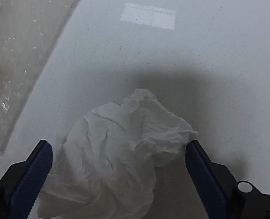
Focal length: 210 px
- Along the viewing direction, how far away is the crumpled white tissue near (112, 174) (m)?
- 0.111 m
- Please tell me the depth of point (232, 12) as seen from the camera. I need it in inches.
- 6.8 in
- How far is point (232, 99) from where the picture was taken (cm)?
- 14.5 cm
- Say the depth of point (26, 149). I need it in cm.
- 13.1 cm
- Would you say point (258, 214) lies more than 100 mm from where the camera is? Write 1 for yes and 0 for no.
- 0
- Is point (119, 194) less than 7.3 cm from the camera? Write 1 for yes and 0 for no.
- 0
